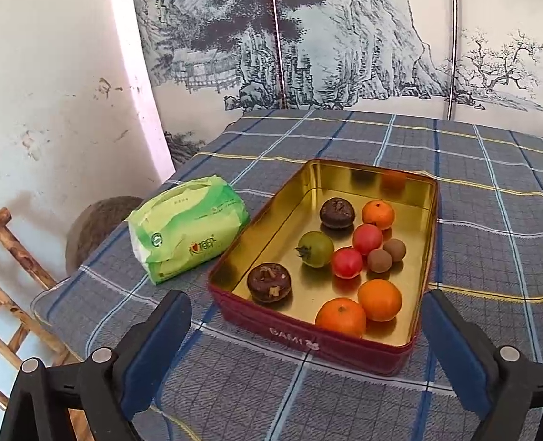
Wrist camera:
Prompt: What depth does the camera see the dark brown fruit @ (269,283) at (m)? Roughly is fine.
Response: 0.26 metres

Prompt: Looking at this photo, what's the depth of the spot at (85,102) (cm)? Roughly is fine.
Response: 77 centimetres

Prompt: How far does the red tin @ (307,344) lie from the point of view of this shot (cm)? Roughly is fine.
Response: 21 centimetres

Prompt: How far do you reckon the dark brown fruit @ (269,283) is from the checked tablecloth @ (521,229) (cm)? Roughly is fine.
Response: 33 centimetres

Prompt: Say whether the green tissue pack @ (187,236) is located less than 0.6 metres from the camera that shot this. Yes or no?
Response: yes

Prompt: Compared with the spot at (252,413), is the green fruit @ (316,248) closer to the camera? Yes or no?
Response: no

